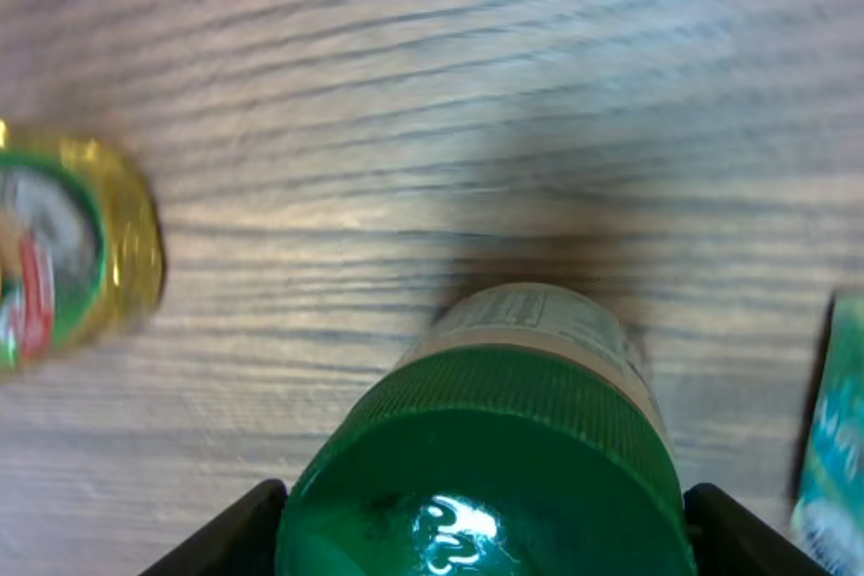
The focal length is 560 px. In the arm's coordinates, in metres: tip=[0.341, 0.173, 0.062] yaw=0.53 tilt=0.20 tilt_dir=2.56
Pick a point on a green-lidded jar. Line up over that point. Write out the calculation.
Green-lidded jar: at (483, 507)
Where the gripper would land: (502, 513)
Error right in the picture: about -0.002 m
Error up in the picture: about 0.010 m
Picture right, in the arm's axes = (cos(yaw), sin(yaw)) = (cos(0.53), sin(0.53)) = (0.863, 0.506)
Picture up, in the arm's axes = (-sin(yaw), cos(yaw)) = (-0.506, 0.863)
Move = error right * picture right + error up * picture up = -0.002 * (0.863, 0.506) + 0.010 * (-0.506, 0.863) = (-0.007, 0.008) m
Target = tip + move = (0.341, 0.173) + (-0.007, 0.008) = (0.334, 0.181) m
Length of the move = sqrt((-0.007)^2 + 0.008^2) = 0.011 m
Lined up already (within 0.02 m)? 0.011 < 0.02, so yes
